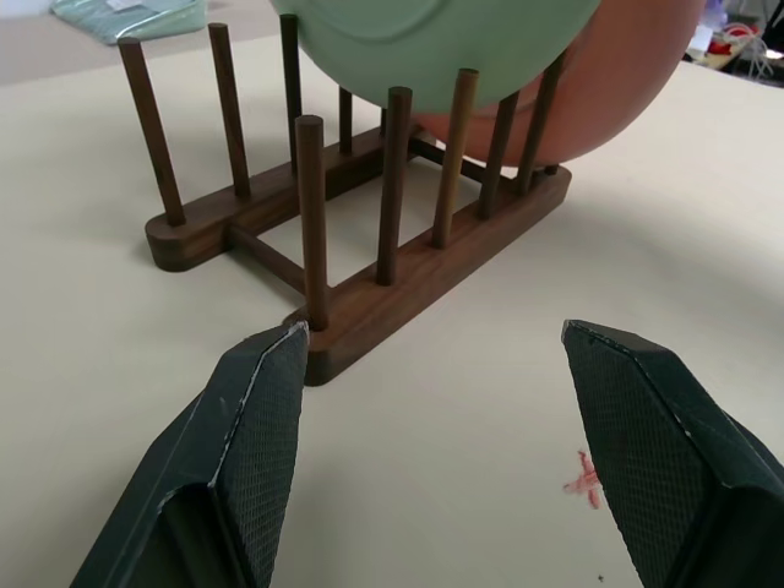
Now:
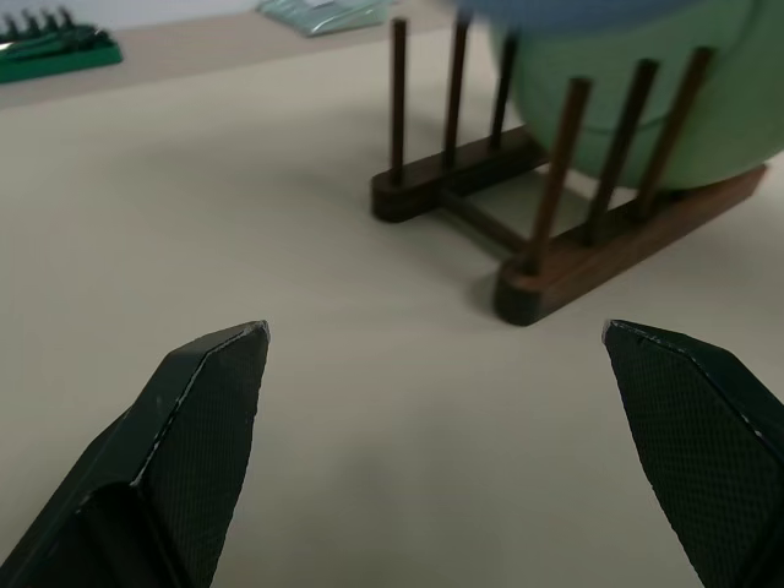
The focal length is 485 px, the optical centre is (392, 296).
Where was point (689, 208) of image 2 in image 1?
[495, 227]
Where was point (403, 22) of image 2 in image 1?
[138, 45]
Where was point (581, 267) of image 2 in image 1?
[375, 312]
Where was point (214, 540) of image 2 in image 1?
on the gripper
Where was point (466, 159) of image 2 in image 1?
[264, 190]
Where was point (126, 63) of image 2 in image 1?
out of view
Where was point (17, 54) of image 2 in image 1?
out of view
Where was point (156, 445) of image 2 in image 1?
on the gripper
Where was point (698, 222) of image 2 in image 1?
[509, 238]
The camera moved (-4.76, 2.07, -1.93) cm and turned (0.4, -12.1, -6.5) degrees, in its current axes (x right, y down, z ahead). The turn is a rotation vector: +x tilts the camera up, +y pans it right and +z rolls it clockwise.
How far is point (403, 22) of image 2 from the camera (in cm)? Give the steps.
Match in image 1: (138, 45)
Lens distortion: small
Without the rotation = (138, 45) rotated by (-0.4, 12.1, 6.5) degrees = (284, 48)
Disparity in x = 284 - 403 = -119 px
Pixels from centre = 284 - 392 = -108 px
Depth = (focal length × move right - pixels from centre × move ahead) / disparity = (485 × (-4.76) - (-108) × (-1.93)) / (-119) = (-2308.6 - 208.44) / (-119) = -2517.04 / (-119) = 21.2 cm
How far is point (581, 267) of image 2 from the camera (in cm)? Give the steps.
Match in image 1: (375, 312)
Lens distortion: small
Without the rotation = (375, 312) rotated by (-0.4, 12.1, 6.5) degrees = (476, 319)
Disparity in x = 476 - 581 = -105 px
Pixels from centre = 476 - 392 = 84 px
Depth = (focal length × move right - pixels from centre × move ahead) / disparity = (485 × (-4.76) - 84 × (-1.93)) / (-105) = (-2308.6 - (-162.12)) / (-105) = -2146.48 / (-105) = 20.4 cm
